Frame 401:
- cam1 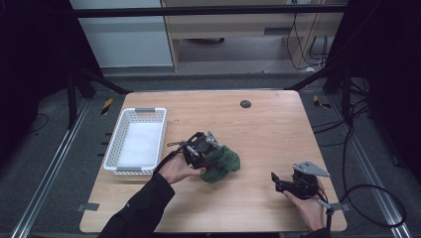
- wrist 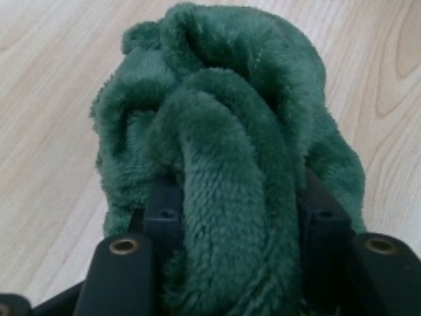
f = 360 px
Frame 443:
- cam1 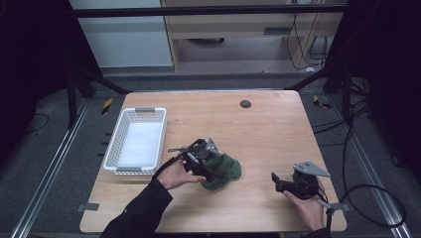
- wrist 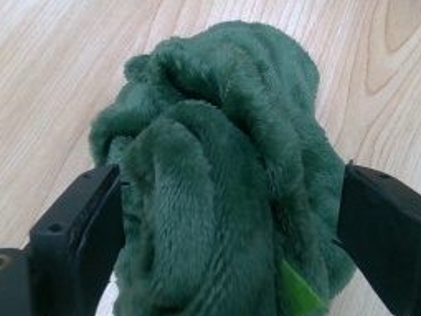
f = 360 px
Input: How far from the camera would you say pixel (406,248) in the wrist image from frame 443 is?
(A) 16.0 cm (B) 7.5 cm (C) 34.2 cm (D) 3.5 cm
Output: (B) 7.5 cm
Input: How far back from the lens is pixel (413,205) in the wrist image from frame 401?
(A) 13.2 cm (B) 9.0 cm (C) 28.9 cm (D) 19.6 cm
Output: (D) 19.6 cm
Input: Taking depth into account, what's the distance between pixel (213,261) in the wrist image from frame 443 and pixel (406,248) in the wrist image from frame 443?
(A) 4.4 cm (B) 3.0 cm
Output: (A) 4.4 cm
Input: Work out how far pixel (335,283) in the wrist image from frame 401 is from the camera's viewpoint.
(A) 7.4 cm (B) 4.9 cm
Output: (A) 7.4 cm
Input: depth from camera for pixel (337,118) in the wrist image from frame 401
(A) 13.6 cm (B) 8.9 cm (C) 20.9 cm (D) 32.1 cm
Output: (C) 20.9 cm
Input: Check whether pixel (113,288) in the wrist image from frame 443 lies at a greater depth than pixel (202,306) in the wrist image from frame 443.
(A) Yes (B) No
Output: (A) Yes
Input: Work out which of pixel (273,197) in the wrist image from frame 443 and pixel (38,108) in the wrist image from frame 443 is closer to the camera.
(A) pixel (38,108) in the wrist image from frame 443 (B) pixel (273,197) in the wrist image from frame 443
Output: (B) pixel (273,197) in the wrist image from frame 443
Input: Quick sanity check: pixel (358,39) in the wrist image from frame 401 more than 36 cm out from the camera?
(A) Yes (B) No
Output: (B) No
